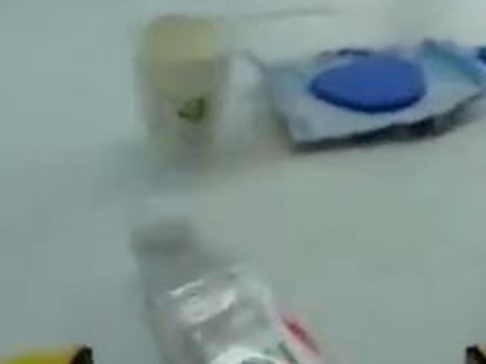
Operator: open gripper how much for the paper cup?
Robot: 53 millimeters.
Operator: For this image, determine the depth of the paper cup.
Robot: 252 millimeters.
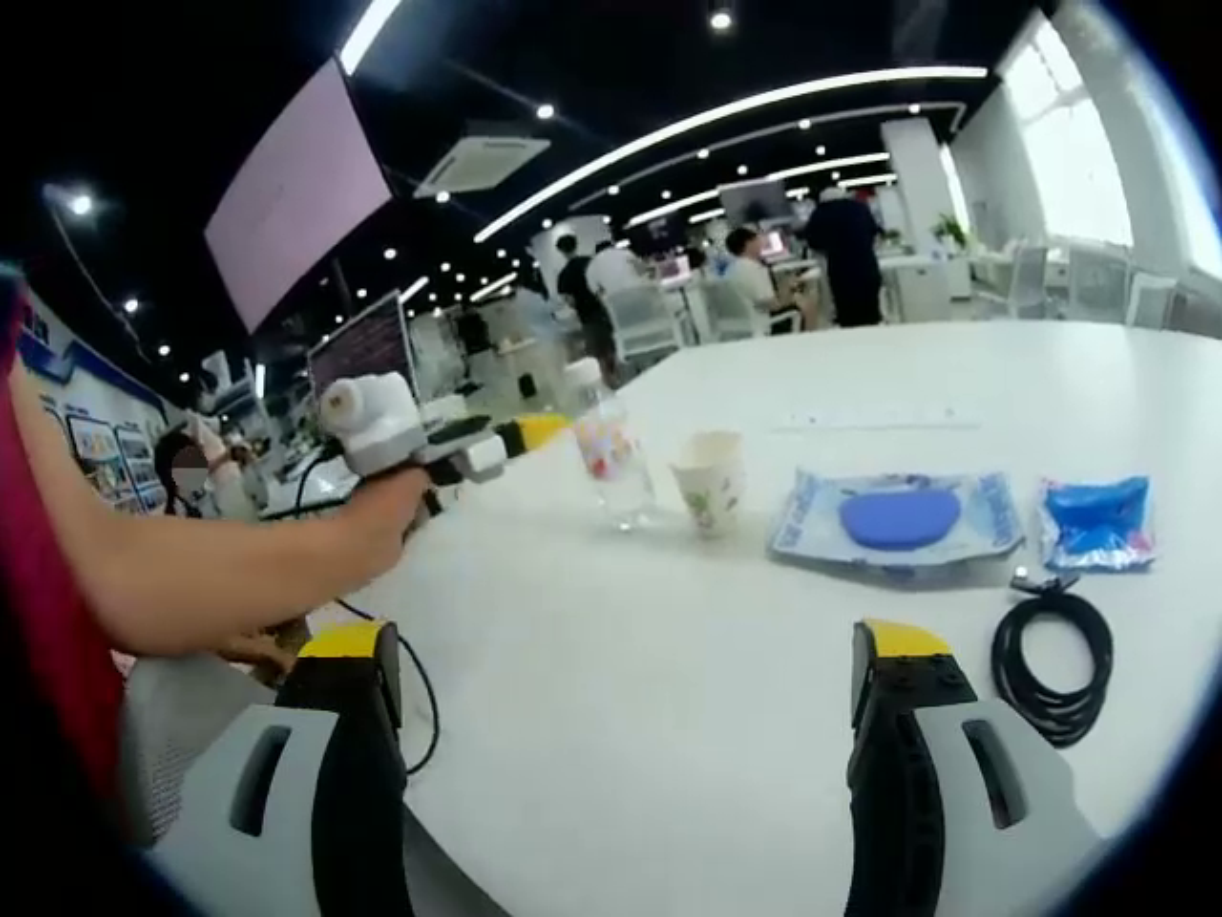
Operator: For this image, determine the depth of the paper cup.
Robot: 329 millimeters.
